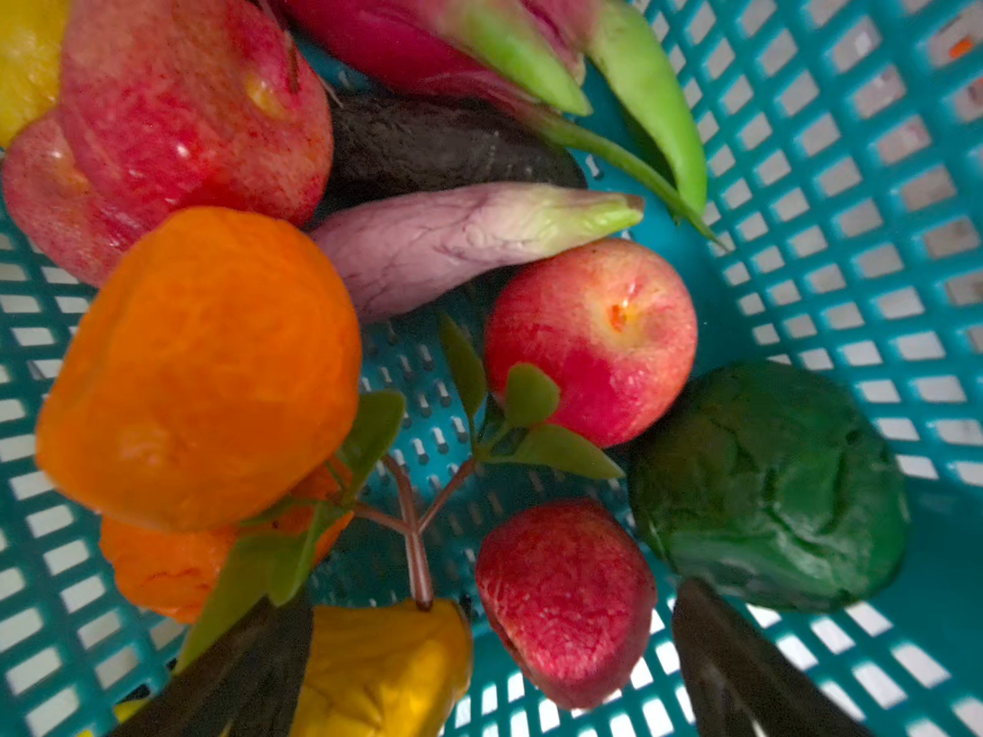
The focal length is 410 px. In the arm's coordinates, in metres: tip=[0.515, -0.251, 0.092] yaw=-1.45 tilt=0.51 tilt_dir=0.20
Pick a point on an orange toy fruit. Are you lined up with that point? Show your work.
Orange toy fruit: at (202, 400)
Spot straight below the gripper: (494, 553)
Error right in the image ≈ -0.048 m
Error up in the image ≈ 0.044 m
Image right, in the arm's axes = (cos(yaw), sin(yaw)) = (cos(-1.45), sin(-1.45)) = (0.121, -0.993)
Image up, in the arm's axes = (-sin(yaw), cos(yaw)) = (0.993, 0.121)
Move = error right · image right + error up · image up = -0.048 · (0.121, -0.993) + 0.044 · (0.993, 0.121) = (0.038, 0.053) m
New position = tip + move = (0.515, -0.251) + (0.038, 0.053) = (0.553, -0.198) m
Length of the move = √(0.038² + 0.053²) = 0.065 m
Lined up (within 0.02 m)? 0.065 ≥ 0.02, so no
